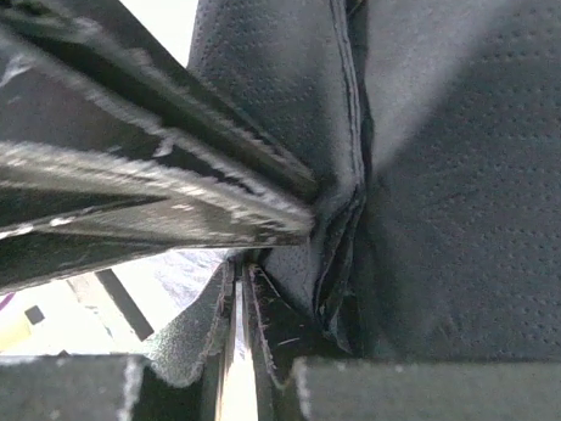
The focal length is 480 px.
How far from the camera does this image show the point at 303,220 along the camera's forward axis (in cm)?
11.3

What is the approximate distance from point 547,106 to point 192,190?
2.29 inches

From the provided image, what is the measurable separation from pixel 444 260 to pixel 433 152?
22mm

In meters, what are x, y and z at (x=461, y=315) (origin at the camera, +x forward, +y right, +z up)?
(0.099, 0.036, -0.021)

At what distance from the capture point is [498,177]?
8.0 cm

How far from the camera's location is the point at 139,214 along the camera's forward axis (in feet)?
0.309

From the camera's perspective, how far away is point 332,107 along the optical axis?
9.7 cm

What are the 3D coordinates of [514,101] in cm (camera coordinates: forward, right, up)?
(7.3, 3.4, 1.6)

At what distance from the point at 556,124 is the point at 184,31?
0.302 feet

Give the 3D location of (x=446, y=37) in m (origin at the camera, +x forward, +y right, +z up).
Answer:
(0.076, 0.026, 0.027)

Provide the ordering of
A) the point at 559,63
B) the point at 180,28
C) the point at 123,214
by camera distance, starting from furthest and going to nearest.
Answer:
1. the point at 180,28
2. the point at 123,214
3. the point at 559,63

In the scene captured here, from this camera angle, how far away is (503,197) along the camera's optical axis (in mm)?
81

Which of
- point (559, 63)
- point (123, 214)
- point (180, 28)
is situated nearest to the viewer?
point (559, 63)

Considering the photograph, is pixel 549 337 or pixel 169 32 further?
pixel 169 32

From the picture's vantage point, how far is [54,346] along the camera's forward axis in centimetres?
77.5

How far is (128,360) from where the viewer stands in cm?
3.7

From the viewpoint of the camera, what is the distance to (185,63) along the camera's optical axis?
132 millimetres

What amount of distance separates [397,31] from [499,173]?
0.029m

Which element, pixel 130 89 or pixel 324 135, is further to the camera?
pixel 324 135

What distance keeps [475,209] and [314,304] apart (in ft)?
0.184

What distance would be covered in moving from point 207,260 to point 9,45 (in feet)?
0.390

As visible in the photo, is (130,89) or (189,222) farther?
(189,222)

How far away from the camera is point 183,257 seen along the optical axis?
0.186 metres
